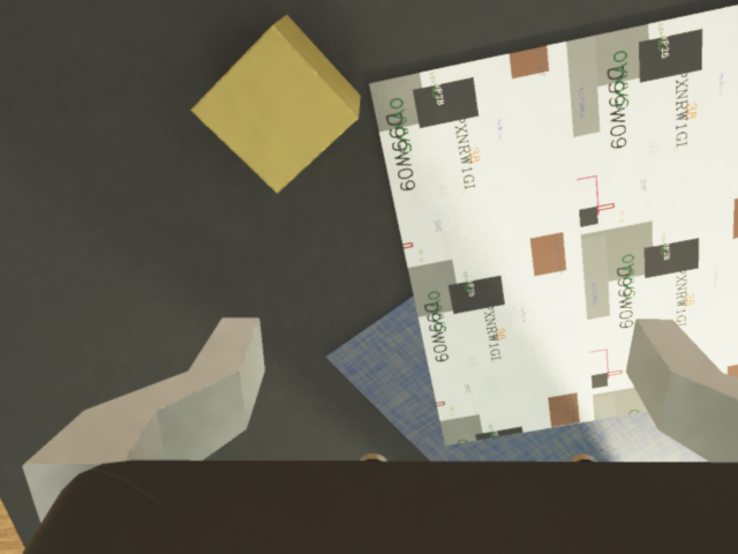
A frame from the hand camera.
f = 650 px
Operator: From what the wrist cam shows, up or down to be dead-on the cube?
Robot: Head up to aim at the cube.
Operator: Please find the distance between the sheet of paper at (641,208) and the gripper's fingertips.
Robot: Around 0.189 m to the sheet of paper.
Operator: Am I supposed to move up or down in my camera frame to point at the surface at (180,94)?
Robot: Up, in its own frame.
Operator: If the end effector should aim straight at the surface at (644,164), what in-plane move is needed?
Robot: Just 0.104 m to the right and 0.003 m up.
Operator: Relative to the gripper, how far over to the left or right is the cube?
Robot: It comes to 0.056 m to the left.
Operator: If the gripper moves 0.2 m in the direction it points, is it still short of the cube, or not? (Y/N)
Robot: N
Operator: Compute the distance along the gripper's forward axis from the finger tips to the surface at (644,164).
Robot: 0.154 m from the fingertips.
